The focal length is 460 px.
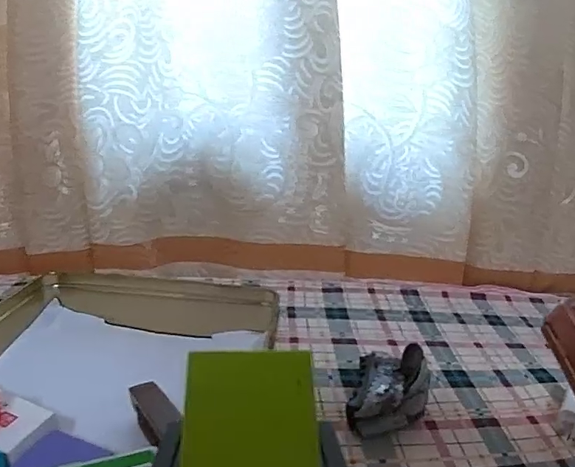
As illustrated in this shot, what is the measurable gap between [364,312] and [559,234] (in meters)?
0.292

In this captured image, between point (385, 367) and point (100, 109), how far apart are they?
347 mm

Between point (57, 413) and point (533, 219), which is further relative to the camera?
point (533, 219)

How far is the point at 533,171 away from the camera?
0.470m

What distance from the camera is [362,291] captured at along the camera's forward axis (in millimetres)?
467

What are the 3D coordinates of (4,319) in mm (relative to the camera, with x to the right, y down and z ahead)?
(-203, 54, 274)

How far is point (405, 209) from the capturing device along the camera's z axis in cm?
47.5

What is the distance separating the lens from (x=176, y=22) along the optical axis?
1.408ft

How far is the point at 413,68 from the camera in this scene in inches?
16.73

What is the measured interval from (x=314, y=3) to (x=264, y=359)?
382 millimetres

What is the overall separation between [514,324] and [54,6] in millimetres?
561

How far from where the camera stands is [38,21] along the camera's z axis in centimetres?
37.0

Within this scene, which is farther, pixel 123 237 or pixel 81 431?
pixel 123 237

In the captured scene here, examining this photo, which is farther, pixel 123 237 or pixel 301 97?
pixel 123 237

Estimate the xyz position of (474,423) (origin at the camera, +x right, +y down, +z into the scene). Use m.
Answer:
(0.127, 0.119, 0.261)

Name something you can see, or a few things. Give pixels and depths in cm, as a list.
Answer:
- dark brown block [151,404]: 21.7 cm
- gold tin box [159,297]: 33.7 cm
- checked cloth [483,459]: 22.6 cm
- green toy brick [251,426]: 9.3 cm

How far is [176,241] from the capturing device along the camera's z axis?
49.3cm

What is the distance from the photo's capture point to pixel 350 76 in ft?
1.430
